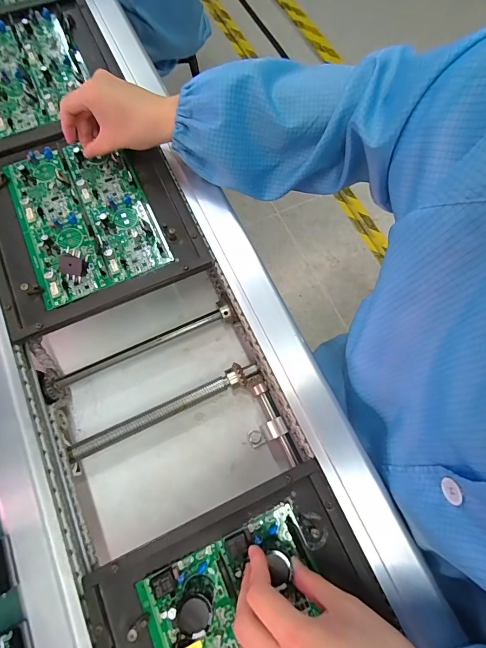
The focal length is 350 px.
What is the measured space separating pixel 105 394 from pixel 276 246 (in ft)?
3.08

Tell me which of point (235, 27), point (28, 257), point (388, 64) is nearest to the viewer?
point (388, 64)

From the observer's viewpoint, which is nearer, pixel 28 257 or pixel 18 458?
pixel 18 458

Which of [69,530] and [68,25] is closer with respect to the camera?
[69,530]

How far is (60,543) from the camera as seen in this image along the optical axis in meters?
0.33

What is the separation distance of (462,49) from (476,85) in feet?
0.20

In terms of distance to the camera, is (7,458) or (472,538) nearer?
(472,538)

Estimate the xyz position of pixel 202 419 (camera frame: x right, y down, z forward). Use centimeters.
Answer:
(-5.3, 12.3, 46.6)

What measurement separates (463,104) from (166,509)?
494 millimetres

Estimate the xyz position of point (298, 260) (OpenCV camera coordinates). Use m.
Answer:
(0.201, -0.233, 1.279)

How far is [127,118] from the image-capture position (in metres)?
0.39

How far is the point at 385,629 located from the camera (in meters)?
0.24

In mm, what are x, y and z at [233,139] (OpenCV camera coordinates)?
(-11, -204, 385)

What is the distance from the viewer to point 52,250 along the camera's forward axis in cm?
41.9

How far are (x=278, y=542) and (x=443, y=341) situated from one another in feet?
0.75

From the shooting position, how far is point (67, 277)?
1.336ft

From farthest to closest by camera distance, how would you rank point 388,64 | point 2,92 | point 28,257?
point 2,92 > point 28,257 > point 388,64

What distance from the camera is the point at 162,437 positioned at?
45.9 centimetres

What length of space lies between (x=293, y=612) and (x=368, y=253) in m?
1.22

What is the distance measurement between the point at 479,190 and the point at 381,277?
0.10 meters

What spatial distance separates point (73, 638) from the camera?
12.03 inches

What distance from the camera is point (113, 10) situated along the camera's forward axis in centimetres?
54.1

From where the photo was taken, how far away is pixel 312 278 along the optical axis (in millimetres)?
1264
